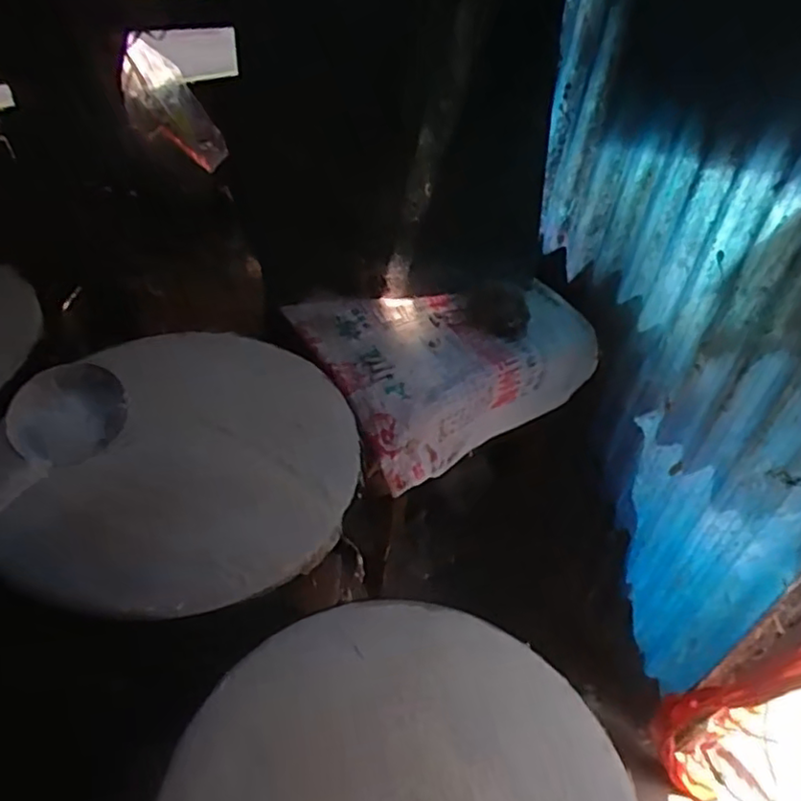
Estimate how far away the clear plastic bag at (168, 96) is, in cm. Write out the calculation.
Edge pixels: (129, 37), (215, 172)
Physical span ≈ 26.9 cm
Span in pixels = √((215 − 129)² + (172 − 37)²) = 160 px
Focal length ≈ 640 px
Depth = focal length × physical span ÷ span in pixels = 640 × 26.9 ÷ 160 = 107.6 cm
